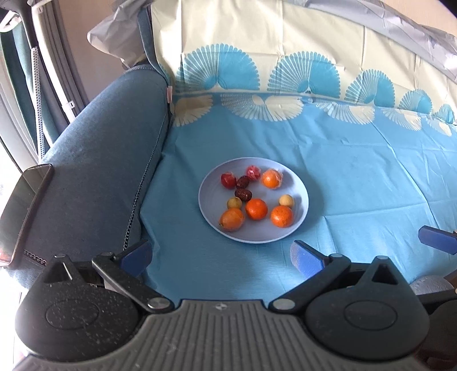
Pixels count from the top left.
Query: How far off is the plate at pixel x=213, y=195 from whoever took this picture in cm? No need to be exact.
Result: Approx. 40 cm.
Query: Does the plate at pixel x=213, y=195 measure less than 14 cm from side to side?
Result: No.
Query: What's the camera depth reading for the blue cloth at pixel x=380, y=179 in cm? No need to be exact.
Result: Approx. 41 cm.
